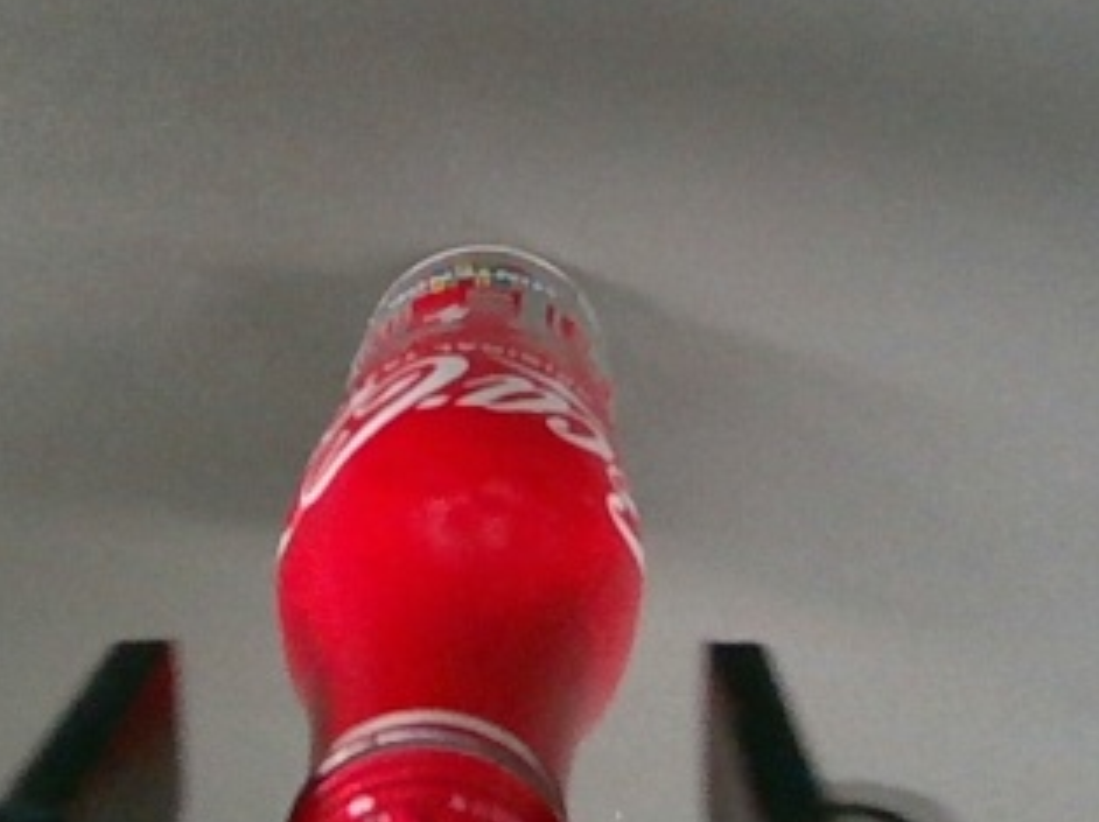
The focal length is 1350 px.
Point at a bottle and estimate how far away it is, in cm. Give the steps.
Position in the image: (460, 606)
Endpoints: (289, 659), (625, 668)
Span in pixels = sqrt((625 - 289)^2 + (668 - 659)^2) = 336 px
True span ≈ 4.3 cm
Distance = focal length * true span / span in pixels = 1350 * 4.3 / 336 = 17.3 cm
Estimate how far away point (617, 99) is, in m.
0.281
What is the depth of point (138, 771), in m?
0.136
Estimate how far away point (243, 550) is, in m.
0.301
